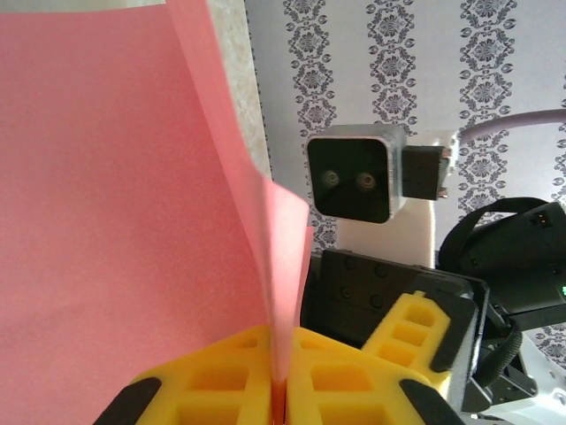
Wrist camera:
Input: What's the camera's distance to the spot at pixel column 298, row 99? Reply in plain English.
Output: Looks like 61.8 cm.
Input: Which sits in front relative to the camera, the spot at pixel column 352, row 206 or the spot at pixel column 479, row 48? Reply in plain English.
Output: The spot at pixel column 352, row 206 is closest.
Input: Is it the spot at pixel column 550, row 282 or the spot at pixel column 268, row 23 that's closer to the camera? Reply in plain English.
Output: That's the spot at pixel column 550, row 282.
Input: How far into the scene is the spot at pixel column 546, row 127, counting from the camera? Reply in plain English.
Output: About 51.3 cm.
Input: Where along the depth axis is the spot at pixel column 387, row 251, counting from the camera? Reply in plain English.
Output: 17.3 cm, roughly.
